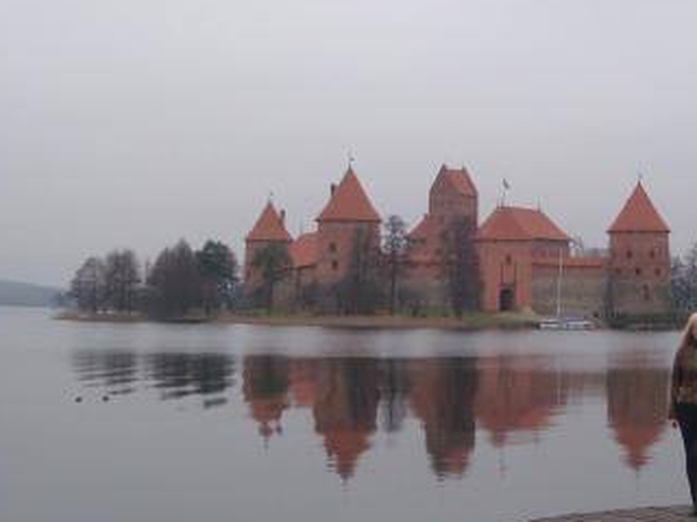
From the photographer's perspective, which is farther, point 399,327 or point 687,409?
point 399,327

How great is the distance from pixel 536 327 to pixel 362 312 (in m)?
11.4

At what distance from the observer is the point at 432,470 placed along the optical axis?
13631 millimetres

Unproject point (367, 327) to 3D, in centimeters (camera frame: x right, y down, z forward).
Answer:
(112, 395, 6872)

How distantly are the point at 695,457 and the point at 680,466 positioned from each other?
6119 millimetres

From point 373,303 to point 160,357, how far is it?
1528 inches

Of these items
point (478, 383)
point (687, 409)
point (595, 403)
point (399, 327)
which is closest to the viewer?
point (687, 409)

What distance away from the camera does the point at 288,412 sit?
65.8 feet

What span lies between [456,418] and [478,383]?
7.10 metres

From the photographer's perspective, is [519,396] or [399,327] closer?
[519,396]

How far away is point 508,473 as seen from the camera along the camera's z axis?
13.5 meters

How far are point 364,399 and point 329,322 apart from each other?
1977 inches

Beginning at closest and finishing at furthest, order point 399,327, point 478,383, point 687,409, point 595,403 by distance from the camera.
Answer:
point 687,409 → point 595,403 → point 478,383 → point 399,327

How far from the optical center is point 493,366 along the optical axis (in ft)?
107

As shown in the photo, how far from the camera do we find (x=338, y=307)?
7735 centimetres

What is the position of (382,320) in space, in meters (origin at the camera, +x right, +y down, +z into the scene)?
(2.11, 3.73, 71.96)

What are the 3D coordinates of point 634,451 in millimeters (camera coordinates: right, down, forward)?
(3810, 2545, 15172)

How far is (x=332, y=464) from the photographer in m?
14.3

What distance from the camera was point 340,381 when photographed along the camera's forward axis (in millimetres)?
26199

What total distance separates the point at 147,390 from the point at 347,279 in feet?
173

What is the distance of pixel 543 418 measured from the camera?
19067 millimetres

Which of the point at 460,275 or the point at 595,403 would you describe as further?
the point at 460,275

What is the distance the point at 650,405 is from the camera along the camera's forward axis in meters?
21.3
